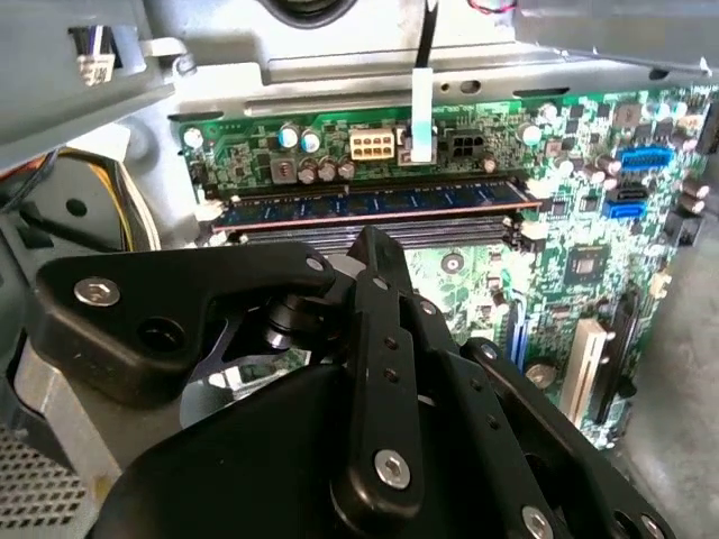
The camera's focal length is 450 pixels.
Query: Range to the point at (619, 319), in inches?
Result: 9.8
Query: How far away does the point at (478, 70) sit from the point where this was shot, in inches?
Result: 7.8
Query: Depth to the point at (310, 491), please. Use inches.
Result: 2.4
